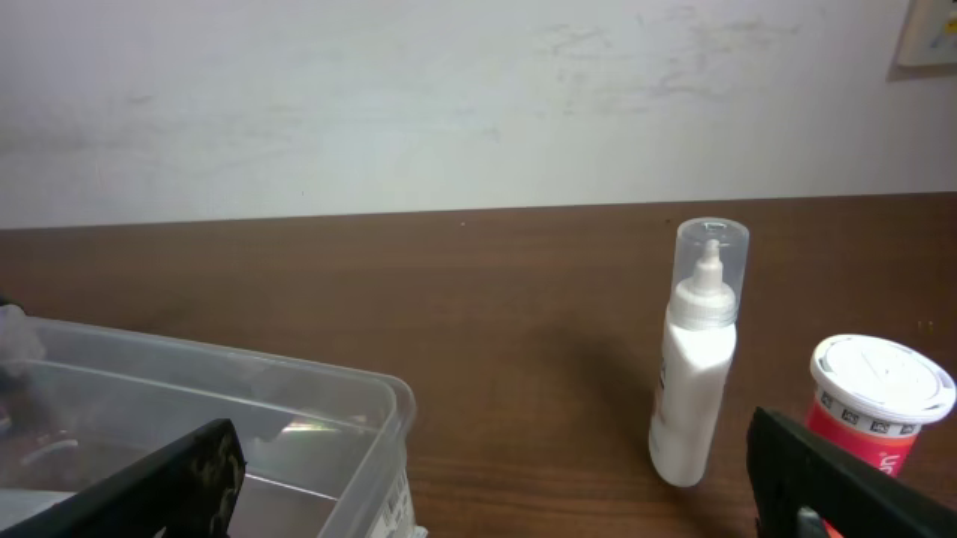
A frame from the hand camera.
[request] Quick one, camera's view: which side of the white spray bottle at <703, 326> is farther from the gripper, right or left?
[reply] right
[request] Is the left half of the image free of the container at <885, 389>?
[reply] yes
